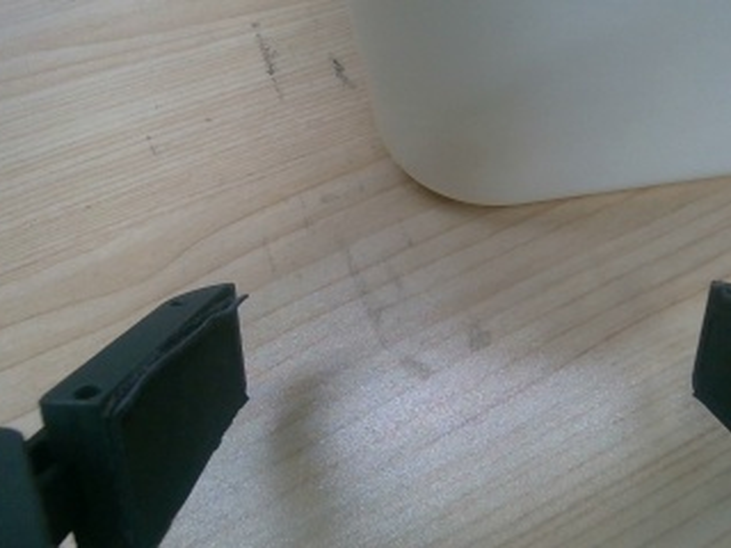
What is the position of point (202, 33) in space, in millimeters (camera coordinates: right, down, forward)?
(-58, -86, 182)

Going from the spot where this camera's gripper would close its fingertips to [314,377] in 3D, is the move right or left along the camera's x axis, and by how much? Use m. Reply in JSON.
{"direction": "left", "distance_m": 0.033}

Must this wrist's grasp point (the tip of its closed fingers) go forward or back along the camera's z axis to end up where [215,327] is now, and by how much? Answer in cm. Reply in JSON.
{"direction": "back", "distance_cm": 2.7}

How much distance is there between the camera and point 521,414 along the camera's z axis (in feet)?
0.344

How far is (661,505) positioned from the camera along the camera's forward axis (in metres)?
0.093

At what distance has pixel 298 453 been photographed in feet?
0.356

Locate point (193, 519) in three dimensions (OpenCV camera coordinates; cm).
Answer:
(-3.5, 5.1, 10.5)

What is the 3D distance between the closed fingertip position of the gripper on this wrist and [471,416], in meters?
0.025

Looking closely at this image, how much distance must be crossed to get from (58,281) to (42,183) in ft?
0.124

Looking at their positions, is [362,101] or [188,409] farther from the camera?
[362,101]

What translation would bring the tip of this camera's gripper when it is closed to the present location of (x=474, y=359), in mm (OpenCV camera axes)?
(4, 13, 1)

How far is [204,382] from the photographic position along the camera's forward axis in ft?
0.264

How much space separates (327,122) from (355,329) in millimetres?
70

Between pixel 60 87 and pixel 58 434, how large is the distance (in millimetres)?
158

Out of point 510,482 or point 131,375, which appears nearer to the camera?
point 131,375

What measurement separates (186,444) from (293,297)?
5.5 centimetres

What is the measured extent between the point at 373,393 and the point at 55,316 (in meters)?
0.085

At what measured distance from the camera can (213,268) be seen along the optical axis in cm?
13.4

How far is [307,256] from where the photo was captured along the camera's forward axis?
0.132 m

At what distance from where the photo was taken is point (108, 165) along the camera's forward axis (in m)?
0.157

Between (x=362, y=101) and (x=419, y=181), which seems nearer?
(x=419, y=181)

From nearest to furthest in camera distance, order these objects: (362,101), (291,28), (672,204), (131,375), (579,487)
(131,375) → (579,487) → (672,204) → (362,101) → (291,28)

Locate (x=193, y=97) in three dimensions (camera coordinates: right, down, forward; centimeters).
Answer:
(-5.6, -5.8, 16.7)

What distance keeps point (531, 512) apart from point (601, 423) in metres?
0.024

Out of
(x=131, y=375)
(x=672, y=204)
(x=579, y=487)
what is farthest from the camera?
(x=672, y=204)

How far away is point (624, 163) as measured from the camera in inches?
4.70

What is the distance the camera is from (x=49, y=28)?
0.640ft
